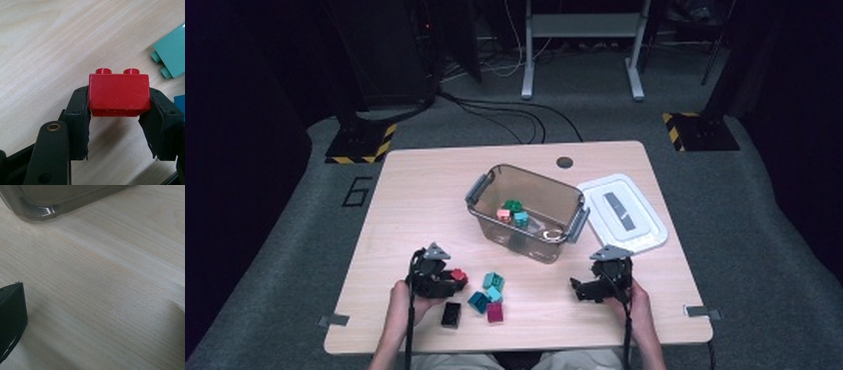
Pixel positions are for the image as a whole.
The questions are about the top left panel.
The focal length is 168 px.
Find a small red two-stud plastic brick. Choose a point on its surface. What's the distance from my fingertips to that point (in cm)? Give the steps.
Where the fingertips would meet: at (115, 103), depth ≈ 11.4 cm
Small red two-stud plastic brick: at (118, 94), depth ≈ 8.7 cm
Forward = object depth - fingertip depth = 8.7 - 11.4 = -2.7 cm
Right of the fingertips ≈ -0.1 cm
Down from the fingertips ≈ -0.6 cm
Distance = sqrt(forward^2 + right^2 + down^2) = sqrt((-2.7)^2 + (-0.1)^2 + (-0.6)^2) = 2.8 cm
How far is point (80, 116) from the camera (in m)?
0.074
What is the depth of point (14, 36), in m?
0.137
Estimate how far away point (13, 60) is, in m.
0.130
